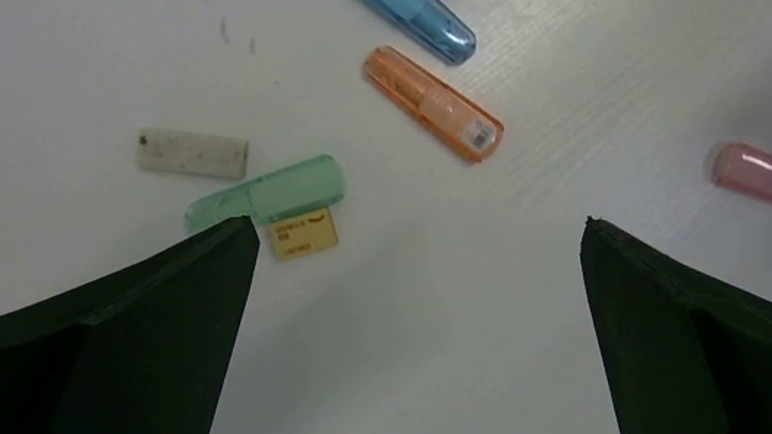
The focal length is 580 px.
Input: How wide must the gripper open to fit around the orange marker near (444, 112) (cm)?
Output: I'd put it at 2.5 centimetres.
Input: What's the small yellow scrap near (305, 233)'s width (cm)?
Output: 2.1 centimetres
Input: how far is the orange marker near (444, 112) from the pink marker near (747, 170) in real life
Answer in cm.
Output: Approximately 18.5 centimetres.
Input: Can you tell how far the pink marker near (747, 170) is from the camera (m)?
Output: It's roughly 0.338 metres from the lens.
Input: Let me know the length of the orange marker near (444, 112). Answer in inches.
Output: 3.3 inches end to end.
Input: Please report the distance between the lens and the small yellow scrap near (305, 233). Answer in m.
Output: 0.307 metres or so.
